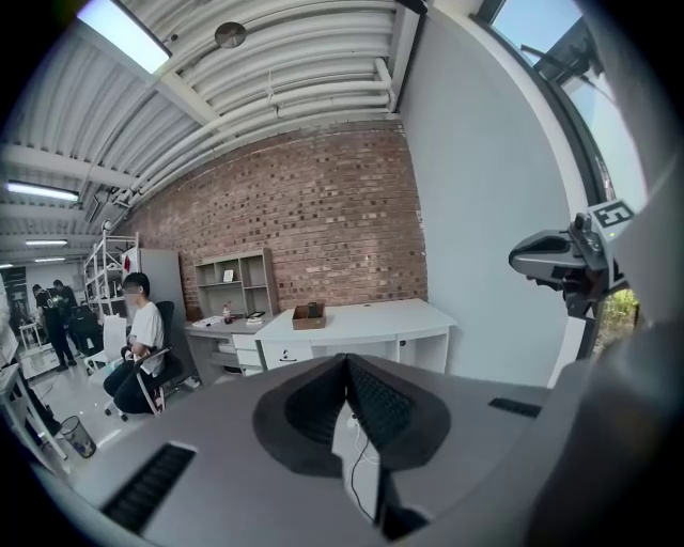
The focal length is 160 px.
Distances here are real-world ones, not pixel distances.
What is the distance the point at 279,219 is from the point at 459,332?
1680 mm

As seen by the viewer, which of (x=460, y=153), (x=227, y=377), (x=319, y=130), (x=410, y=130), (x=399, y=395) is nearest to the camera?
(x=399, y=395)

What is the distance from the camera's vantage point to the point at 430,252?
1.255 metres

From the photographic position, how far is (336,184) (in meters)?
1.316

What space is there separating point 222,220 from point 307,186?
3.149 feet

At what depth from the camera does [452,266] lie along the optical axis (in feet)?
3.132

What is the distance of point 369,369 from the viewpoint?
0.089 m

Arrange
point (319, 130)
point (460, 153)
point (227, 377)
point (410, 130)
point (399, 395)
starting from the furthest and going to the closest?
1. point (227, 377)
2. point (319, 130)
3. point (410, 130)
4. point (460, 153)
5. point (399, 395)

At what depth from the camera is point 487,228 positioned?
0.602 meters

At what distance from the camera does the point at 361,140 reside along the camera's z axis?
1262 mm

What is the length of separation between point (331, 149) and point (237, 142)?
104.3cm

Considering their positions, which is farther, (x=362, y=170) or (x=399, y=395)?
(x=362, y=170)

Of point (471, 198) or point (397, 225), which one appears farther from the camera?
point (397, 225)

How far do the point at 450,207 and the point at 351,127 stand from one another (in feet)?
4.063

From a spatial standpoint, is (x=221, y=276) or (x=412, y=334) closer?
(x=412, y=334)

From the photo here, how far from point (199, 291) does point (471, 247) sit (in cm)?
233.6

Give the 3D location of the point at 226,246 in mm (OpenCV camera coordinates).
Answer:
(-1198, -294, 1432)

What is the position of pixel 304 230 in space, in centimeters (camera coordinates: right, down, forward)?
(-34.3, -39.3, 137.0)

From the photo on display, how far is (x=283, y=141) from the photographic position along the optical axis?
1301 millimetres

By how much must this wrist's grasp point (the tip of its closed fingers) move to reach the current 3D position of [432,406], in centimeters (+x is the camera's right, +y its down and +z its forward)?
(3.0, 0.3, -5.8)

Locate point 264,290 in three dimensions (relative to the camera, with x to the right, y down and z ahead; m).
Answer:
(-0.743, 0.144, 1.436)

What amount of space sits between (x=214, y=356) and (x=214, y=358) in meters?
0.027

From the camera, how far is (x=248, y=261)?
141.4 cm

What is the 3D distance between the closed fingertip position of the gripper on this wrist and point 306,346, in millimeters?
883

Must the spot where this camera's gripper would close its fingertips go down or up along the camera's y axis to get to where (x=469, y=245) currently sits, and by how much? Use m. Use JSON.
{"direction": "up", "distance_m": 0.219}

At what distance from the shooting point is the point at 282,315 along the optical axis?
127.2cm

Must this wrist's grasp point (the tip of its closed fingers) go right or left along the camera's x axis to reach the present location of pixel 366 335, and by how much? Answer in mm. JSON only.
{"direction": "right", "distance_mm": 111}
